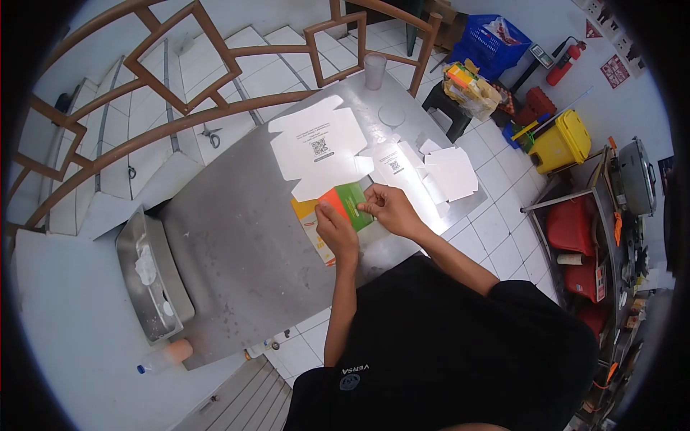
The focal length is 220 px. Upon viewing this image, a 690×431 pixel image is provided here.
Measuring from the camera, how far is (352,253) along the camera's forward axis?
1.386 feet

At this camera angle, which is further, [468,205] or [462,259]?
[468,205]

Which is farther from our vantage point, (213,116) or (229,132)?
(229,132)

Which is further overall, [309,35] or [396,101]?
[396,101]

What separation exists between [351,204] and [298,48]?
57.7cm

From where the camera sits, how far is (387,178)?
2.278 ft

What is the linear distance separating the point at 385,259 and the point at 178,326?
76.7 cm

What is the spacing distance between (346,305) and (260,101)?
73.4cm

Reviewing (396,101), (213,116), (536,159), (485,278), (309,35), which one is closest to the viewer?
(485,278)

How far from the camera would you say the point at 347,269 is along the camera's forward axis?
1.394 ft

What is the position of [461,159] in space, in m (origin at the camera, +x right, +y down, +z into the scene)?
(0.417, -0.217, 0.680)

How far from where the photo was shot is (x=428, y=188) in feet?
2.252

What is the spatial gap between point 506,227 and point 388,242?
56.01 inches

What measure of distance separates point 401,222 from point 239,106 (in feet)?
2.250

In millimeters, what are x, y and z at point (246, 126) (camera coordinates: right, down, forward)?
(-411, -399, 800)

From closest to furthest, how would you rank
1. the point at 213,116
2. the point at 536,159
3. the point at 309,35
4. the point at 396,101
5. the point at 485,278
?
the point at 485,278
the point at 309,35
the point at 213,116
the point at 396,101
the point at 536,159

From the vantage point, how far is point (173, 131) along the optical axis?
547mm

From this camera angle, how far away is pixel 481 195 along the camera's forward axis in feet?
2.226

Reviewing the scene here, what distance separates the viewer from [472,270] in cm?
34.9

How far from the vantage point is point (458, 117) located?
113.1 centimetres

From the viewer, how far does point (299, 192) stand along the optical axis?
0.421 m

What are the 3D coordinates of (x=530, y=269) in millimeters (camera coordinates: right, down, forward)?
(1656, 431, 1396)

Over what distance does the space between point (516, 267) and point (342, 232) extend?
5.900 ft
